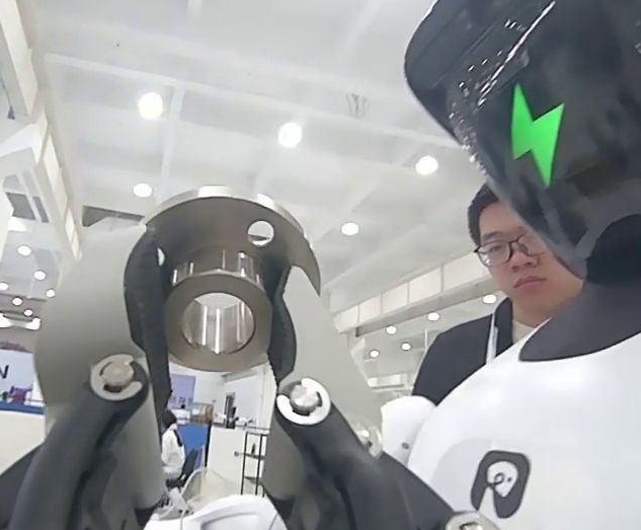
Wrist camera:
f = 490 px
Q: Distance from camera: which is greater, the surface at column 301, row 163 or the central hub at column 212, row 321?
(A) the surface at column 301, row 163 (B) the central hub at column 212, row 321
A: (A) the surface at column 301, row 163
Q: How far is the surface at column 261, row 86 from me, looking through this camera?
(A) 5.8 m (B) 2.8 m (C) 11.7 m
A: (A) 5.8 m
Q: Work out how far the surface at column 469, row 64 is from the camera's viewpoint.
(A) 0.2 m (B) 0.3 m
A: (B) 0.3 m
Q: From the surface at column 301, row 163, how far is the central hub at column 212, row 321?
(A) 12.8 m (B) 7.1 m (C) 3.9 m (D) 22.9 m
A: (B) 7.1 m
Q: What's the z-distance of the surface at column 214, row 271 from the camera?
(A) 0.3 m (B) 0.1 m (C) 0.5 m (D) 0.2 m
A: (B) 0.1 m
